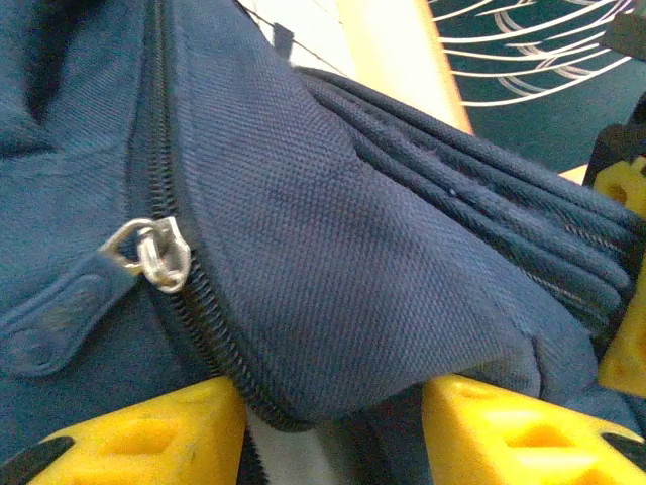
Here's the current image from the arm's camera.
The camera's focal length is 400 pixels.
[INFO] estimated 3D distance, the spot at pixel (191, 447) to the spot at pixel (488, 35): 0.577 m
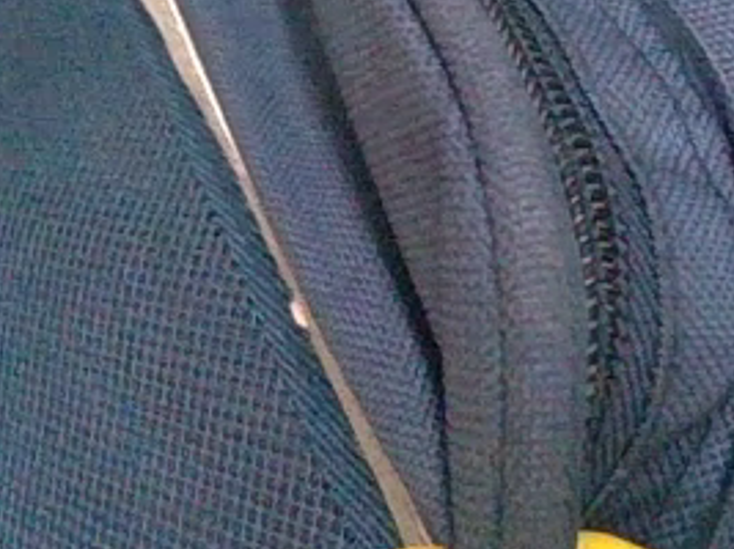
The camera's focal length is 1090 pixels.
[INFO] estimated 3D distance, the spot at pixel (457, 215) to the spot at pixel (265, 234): 0.050 m
